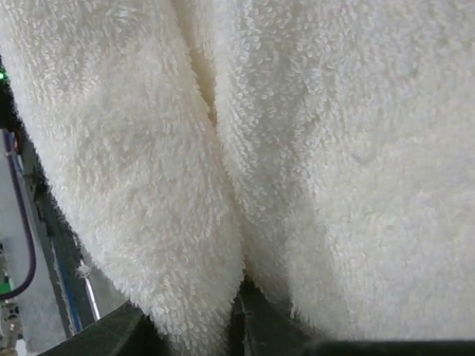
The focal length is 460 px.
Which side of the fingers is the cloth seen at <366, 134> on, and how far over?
3.3 centimetres right.

